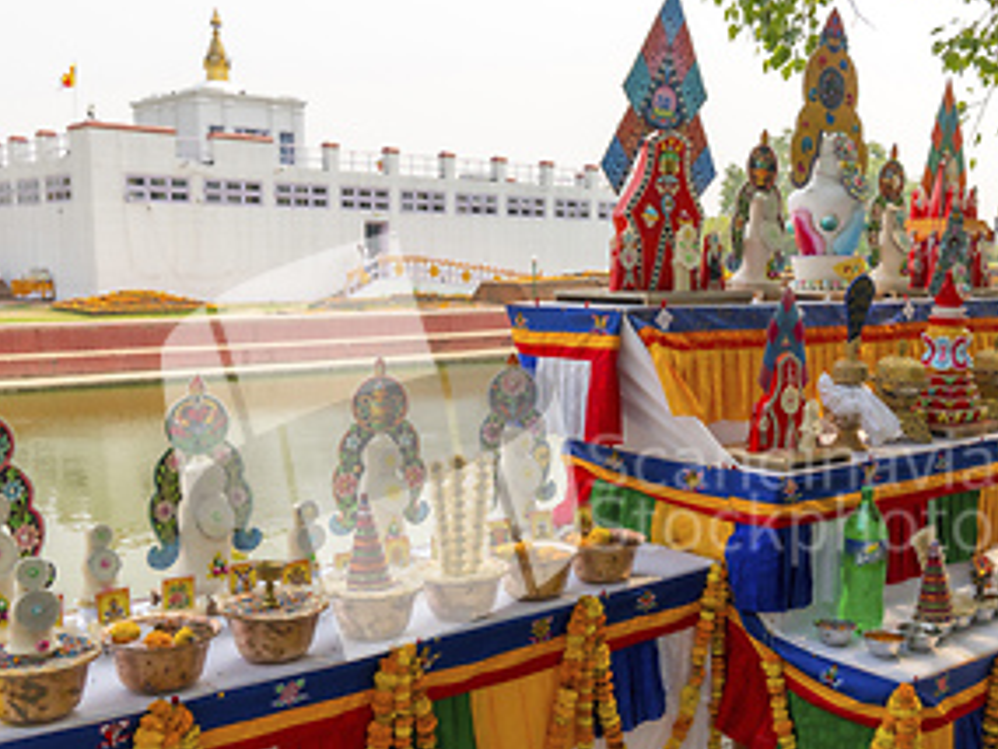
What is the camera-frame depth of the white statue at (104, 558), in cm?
345.1
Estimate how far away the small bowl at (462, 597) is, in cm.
366.8
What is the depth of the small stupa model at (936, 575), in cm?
421.9
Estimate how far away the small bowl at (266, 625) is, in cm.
323.2
